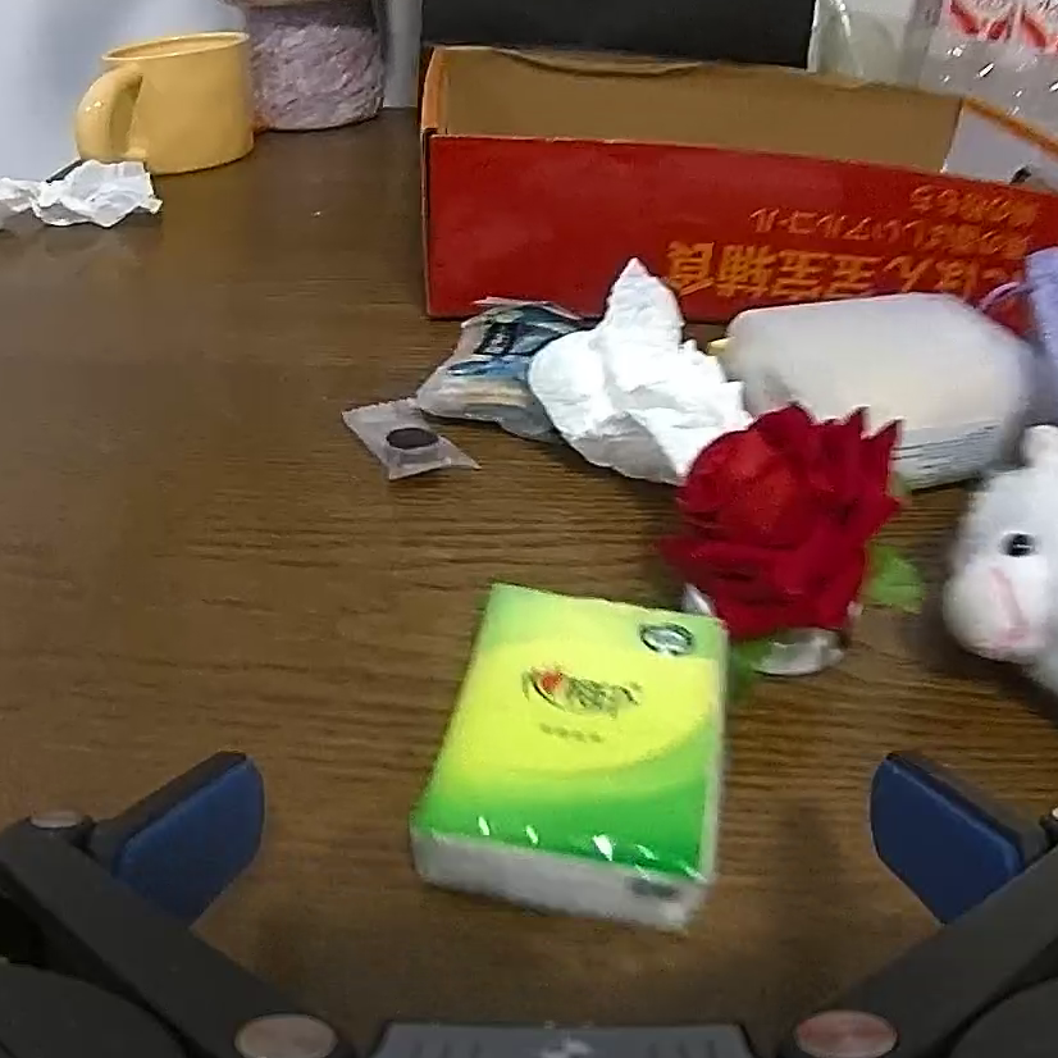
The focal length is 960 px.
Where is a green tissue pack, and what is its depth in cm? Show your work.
Position in the image: (577, 779)
Endpoints: (446, 734), (720, 778)
Size in the image = √((720 - 446)² + (778 - 734)²) = 278 px
True size ≈ 4.9 cm
Depth = focal length × true size / size in the image = 960 × 4.9 / 278 = 16.9 cm
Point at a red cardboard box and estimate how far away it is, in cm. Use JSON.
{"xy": [755, 183], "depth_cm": 32.1}
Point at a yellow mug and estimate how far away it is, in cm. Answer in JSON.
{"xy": [172, 103], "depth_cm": 48.5}
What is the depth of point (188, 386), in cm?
30.2
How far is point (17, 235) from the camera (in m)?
0.431
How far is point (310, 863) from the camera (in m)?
0.163
